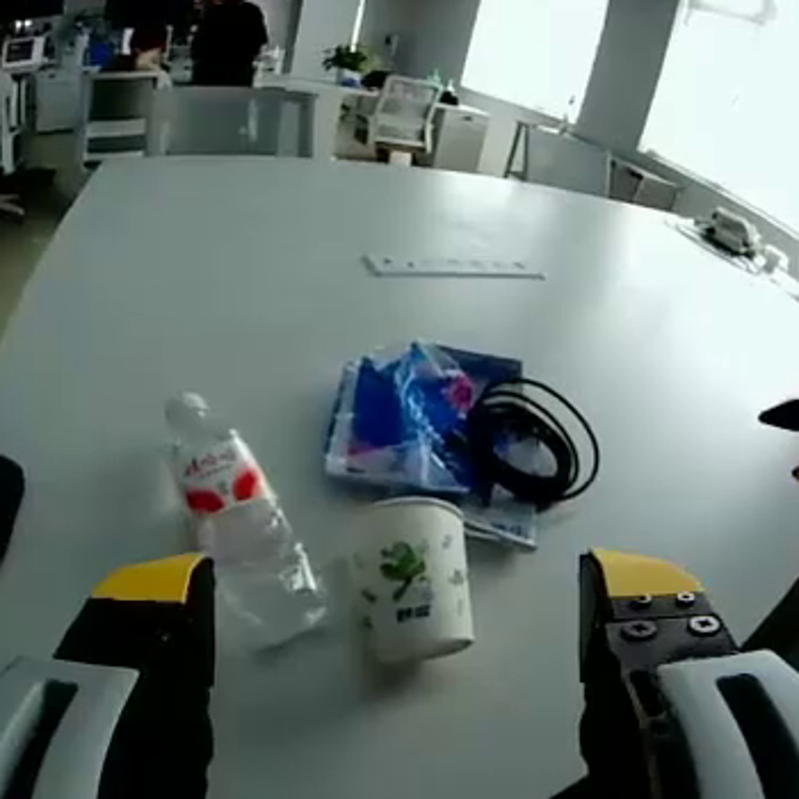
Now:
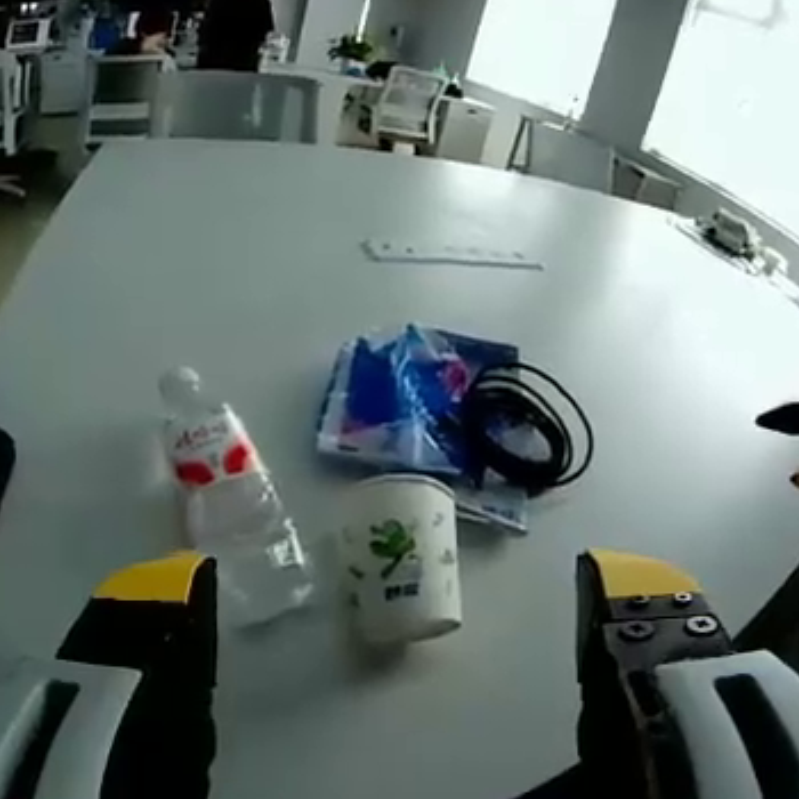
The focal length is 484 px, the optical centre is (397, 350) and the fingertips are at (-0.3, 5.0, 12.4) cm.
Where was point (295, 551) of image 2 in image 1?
[307, 575]
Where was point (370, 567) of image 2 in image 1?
[382, 590]
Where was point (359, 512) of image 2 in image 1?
[369, 536]
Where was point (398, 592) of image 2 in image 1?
[409, 614]
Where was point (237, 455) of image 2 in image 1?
[246, 481]
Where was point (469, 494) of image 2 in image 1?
[477, 512]
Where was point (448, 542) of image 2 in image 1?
[457, 562]
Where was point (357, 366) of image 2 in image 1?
[362, 386]
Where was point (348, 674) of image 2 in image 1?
[361, 693]
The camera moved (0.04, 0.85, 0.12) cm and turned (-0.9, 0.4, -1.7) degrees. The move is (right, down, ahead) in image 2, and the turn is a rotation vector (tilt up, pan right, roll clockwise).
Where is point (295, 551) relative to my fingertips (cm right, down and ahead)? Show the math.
In image 1: (307, 575)
Lens distortion: too large to triangulate
Estimated depth ≈ 22.8 cm
Right of the camera ≈ -5.2 cm
Down from the camera ≈ 10.2 cm
Offset = (right, down, depth) − fingertips = (-5.2, 10.2, 22.8) − (-0.3, 5.0, 12.4) = (-4.9, 5.2, 10.4) cm
Would the fingertips close on that exact spot? no
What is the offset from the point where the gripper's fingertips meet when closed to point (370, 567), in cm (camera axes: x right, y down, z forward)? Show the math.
In image 1: (382, 590)
Lens distortion: too large to triangulate
Estimated depth ≈ 22.0 cm
Right of the camera ≈ -1.3 cm
Down from the camera ≈ 10.6 cm
Offset = (right, down, depth) − fingertips = (-1.3, 10.6, 22.0) − (-0.3, 5.0, 12.4) = (-1.0, 5.6, 9.6) cm
Would the fingertips close on that exact spot? no
